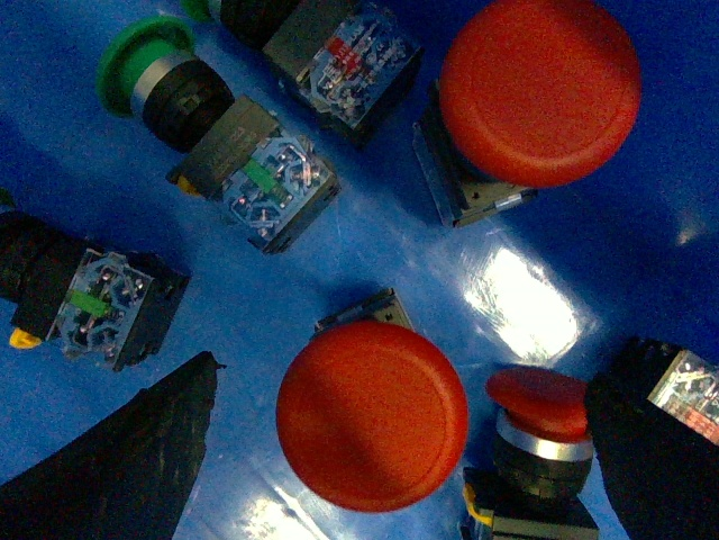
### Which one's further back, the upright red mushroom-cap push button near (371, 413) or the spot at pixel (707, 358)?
the spot at pixel (707, 358)

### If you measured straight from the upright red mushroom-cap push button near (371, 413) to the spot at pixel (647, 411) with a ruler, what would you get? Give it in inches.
2.0 in

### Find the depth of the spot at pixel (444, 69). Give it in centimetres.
8.8 cm

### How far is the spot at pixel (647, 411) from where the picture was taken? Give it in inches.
3.3 in

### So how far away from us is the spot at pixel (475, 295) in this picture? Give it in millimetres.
160 mm

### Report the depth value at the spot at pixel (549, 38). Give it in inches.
3.3 in

